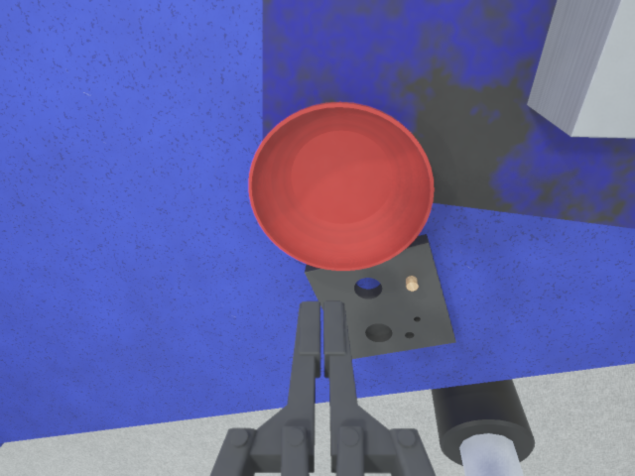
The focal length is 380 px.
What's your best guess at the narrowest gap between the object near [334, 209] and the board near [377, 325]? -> 1 centimetre.
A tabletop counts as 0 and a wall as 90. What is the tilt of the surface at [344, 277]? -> 0°.
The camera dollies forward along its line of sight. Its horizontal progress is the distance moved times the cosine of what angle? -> 56°.
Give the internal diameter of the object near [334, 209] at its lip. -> 11 centimetres.
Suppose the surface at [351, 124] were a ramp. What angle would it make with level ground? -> 33°.
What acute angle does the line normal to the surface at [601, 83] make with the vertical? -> 0°.
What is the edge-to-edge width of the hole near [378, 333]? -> 2 centimetres.
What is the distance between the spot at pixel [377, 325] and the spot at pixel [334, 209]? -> 12 centimetres.
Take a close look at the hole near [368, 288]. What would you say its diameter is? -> 2 centimetres.
